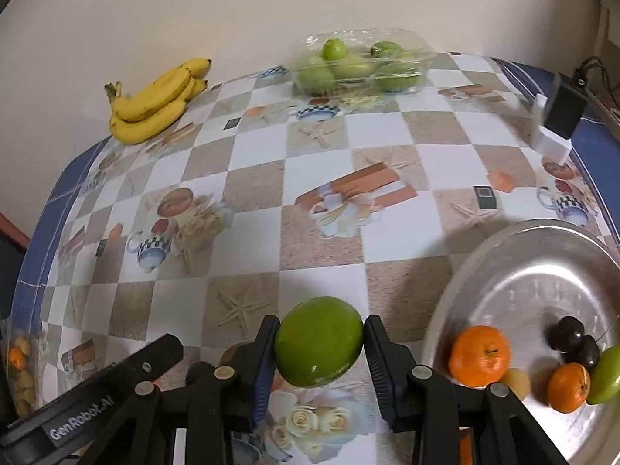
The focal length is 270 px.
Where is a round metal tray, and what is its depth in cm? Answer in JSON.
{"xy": [538, 259], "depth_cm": 16.2}
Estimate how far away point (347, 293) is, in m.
0.194
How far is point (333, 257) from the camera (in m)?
0.208
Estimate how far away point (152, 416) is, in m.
0.054
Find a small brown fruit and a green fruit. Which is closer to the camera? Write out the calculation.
Small brown fruit: pixel (516, 381), depth ≈ 12.2 cm
Green fruit: pixel (318, 341), depth ≈ 9.7 cm
Depths: 9.7 < 12.2
Answer: green fruit
